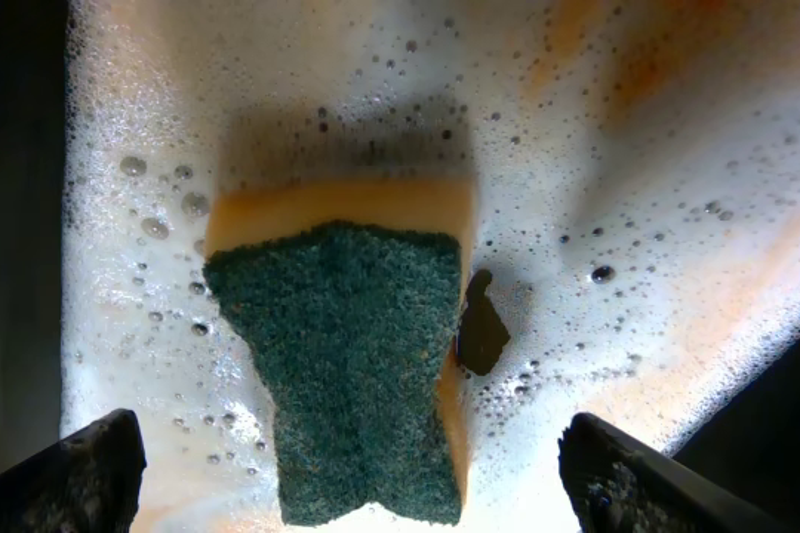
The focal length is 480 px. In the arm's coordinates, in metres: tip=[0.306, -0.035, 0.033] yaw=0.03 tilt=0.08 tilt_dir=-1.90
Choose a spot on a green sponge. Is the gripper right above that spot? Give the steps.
Green sponge: pixel (341, 363)
Where the gripper would land: (347, 403)
Gap right in the picture ≈ -0.001 m
Gap up in the picture ≈ 0.011 m
Picture right, in the arm's axes = (cos(yaw), sin(yaw)) = (cos(0.03), sin(0.03)) = (1.000, 0.030)
Picture up, in the arm's axes = (-sin(yaw), cos(yaw)) = (-0.030, 1.000)
Move = gap right × picture right + gap up × picture up = -0.001 × (1.000, 0.030) + 0.011 × (-0.030, 1.000) = (-0.001, 0.011) m
New position = tip + move = (0.306, -0.035) + (-0.001, 0.011) = (0.305, -0.024) m
Distance to move = √((-0.001)² + 0.011²) = 0.011 m
Lined up (within 0.02 m)? 0.011 < 0.02, so yes
